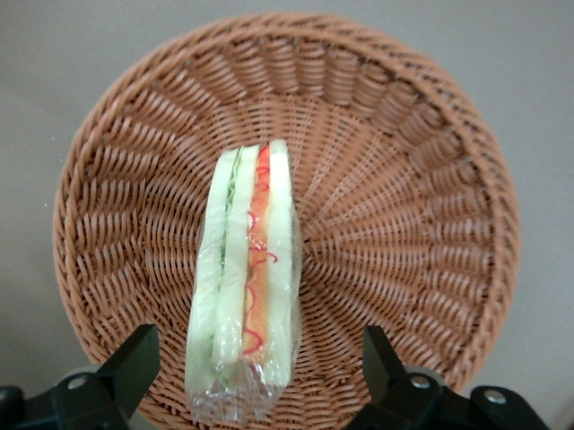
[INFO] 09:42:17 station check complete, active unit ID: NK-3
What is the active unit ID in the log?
The active unit ID is NK-3.
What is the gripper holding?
Nothing, its jaws are open
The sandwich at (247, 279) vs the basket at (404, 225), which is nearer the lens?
sandwich
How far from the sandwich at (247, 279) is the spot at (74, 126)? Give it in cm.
19.6
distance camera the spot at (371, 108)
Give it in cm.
23.2
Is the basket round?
Yes, it is round
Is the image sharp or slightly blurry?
Slightly blurry
